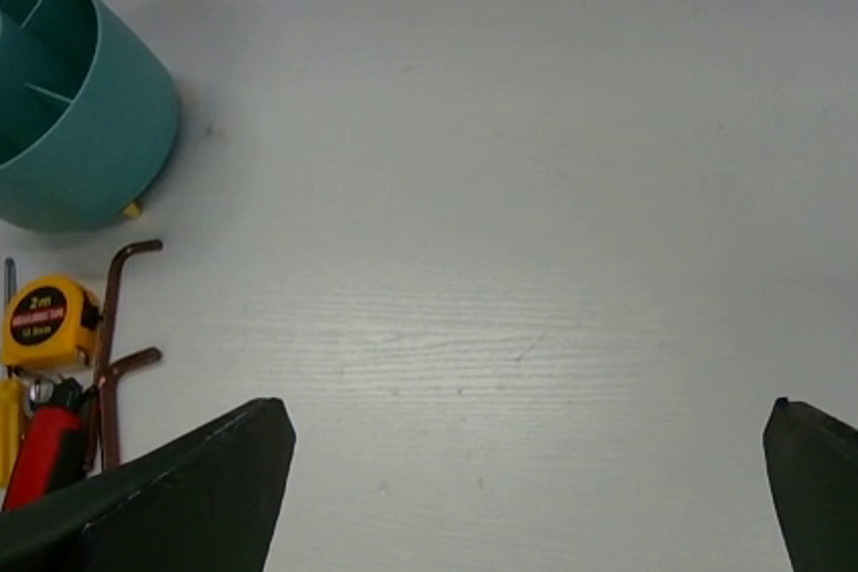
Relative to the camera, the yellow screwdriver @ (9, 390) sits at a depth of 482 mm.
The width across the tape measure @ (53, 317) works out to 59 mm.
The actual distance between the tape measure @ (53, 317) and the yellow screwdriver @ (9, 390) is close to 52 mm.
